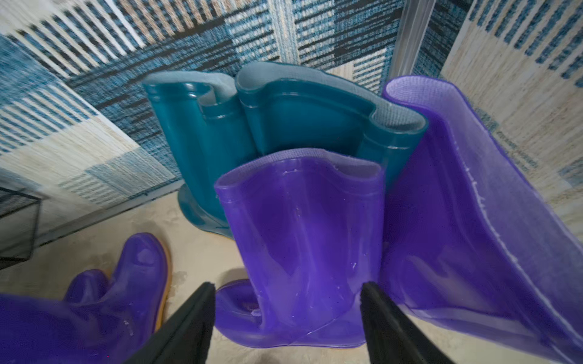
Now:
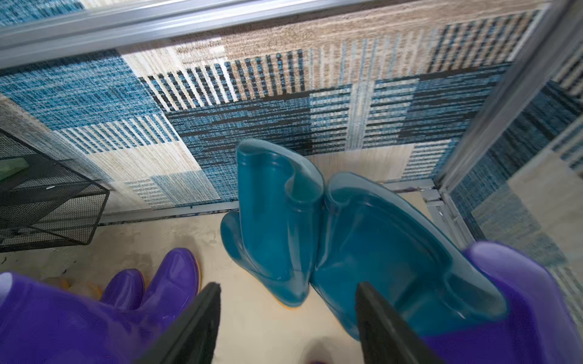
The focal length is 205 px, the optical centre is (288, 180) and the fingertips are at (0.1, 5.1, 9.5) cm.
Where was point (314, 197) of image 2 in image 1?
[228, 96]
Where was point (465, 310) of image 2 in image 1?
[394, 138]
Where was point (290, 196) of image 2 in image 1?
[204, 105]
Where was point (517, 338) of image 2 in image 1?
[436, 156]
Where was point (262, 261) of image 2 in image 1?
[218, 209]
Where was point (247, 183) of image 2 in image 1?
[169, 120]
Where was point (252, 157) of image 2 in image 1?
[163, 87]
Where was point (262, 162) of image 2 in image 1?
[179, 95]
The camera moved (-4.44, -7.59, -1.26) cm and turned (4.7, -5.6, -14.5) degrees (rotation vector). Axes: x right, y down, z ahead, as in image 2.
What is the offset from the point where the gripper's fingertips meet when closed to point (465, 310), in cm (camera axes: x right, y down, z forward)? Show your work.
Same point in image 1: (394, 138)
Lens distortion: small, but non-square pixels can throw off triangulation
Depth by eye ≈ 14.5 cm
Right of the camera ≈ 12.5 cm
Down from the camera ≈ 8.6 cm
Offset = (right, down, depth) - fingertips = (12.5, 8.6, 14.5) - (0.1, 5.1, 9.5) = (12.4, 3.5, 5.0) cm
Would closing now pinch that exact spot? no
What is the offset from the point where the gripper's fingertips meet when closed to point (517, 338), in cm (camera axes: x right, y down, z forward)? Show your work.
Same point in image 1: (436, 156)
Lens distortion: small, but non-square pixels can throw off triangulation
Depth by eye ≈ 13.2 cm
Right of the camera ≈ 14.8 cm
Down from the camera ≈ 9.5 cm
Offset = (right, down, depth) - fingertips = (14.8, 9.5, 13.2) - (0.1, 5.1, 9.5) = (14.7, 4.4, 3.7) cm
Would closing now pinch that exact spot? no
